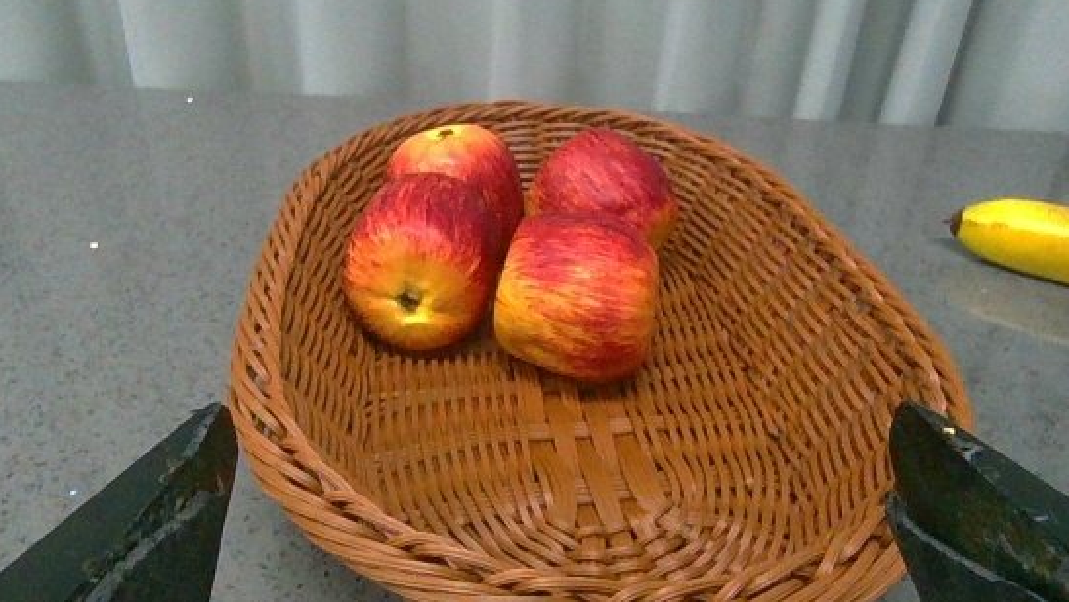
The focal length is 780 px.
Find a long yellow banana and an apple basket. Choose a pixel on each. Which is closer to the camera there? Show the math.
Long yellow banana: pixel (1052, 241), depth ≈ 42.3 cm
Apple basket: pixel (622, 534), depth ≈ 25.6 cm
Depths: 25.6 < 42.3
Closer: apple basket
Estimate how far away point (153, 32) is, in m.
0.656
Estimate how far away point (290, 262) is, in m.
0.298
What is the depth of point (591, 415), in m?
0.308
